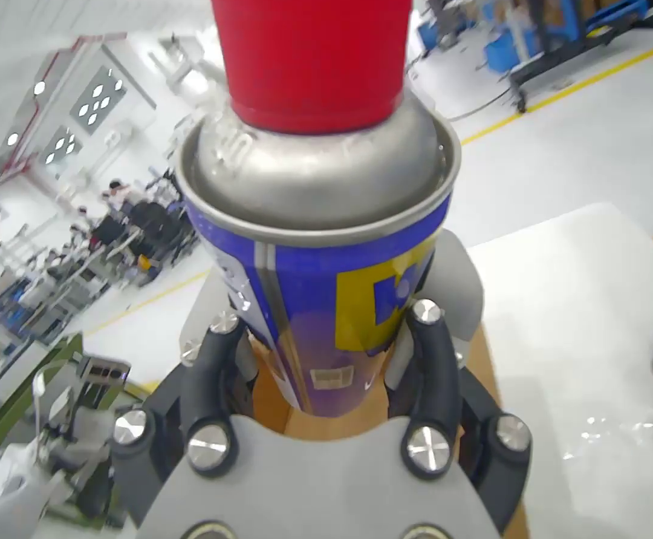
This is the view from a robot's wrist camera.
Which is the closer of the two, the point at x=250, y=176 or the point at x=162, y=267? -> the point at x=250, y=176
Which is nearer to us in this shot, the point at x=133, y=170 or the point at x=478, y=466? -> the point at x=478, y=466
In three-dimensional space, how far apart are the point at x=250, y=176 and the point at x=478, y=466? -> 8.4 cm
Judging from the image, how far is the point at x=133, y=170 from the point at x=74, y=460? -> 663.3 cm
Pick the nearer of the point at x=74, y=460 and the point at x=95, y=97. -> the point at x=74, y=460
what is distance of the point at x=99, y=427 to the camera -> 37.9 cm
